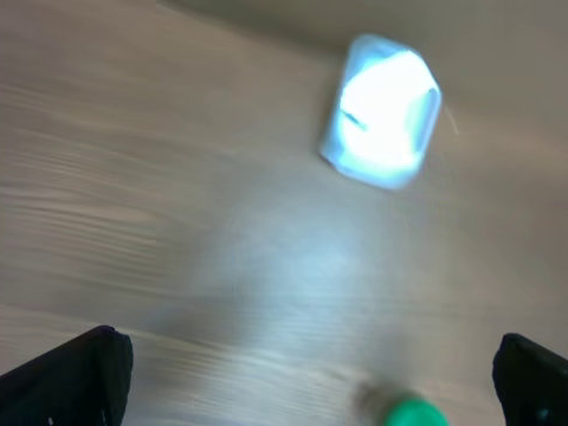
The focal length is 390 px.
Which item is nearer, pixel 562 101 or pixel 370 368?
pixel 370 368

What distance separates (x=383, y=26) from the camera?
0.472m

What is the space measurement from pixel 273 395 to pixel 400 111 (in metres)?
0.331

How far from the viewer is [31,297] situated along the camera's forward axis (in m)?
0.391

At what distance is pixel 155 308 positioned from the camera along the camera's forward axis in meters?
0.405

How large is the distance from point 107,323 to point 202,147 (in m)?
0.209

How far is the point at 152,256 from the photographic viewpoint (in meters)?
0.413

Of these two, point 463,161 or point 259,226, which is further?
point 463,161

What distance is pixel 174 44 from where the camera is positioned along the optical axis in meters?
0.456

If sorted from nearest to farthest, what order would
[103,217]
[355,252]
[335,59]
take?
1. [103,217]
2. [355,252]
3. [335,59]

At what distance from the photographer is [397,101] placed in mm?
403

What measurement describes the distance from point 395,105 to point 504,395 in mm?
359

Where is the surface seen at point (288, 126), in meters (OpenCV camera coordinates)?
(0.006, -0.103, 0.459)

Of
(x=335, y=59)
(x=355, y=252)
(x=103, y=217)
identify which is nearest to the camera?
(x=103, y=217)

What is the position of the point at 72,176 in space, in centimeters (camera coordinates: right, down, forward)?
(-22.0, -3.8, 41.6)

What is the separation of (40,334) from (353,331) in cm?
31.7

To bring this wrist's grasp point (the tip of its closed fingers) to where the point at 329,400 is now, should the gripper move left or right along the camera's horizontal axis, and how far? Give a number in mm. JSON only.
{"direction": "right", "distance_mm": 44}

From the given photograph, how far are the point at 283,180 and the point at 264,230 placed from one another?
0.062 meters

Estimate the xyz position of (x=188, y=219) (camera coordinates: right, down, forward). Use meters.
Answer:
(-0.102, 0.007, 0.425)

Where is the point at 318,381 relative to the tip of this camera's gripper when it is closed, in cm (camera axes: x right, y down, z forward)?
(3.3, 14.9, 32.0)

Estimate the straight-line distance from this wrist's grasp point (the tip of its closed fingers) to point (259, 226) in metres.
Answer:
0.341

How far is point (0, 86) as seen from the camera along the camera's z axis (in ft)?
1.382

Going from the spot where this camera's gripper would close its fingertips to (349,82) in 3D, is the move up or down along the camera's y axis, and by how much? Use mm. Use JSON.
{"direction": "up", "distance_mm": 170}

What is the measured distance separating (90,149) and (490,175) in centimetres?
48.3

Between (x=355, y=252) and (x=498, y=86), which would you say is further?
(x=498, y=86)

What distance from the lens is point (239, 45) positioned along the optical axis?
0.468 m

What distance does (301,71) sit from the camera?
0.473 meters
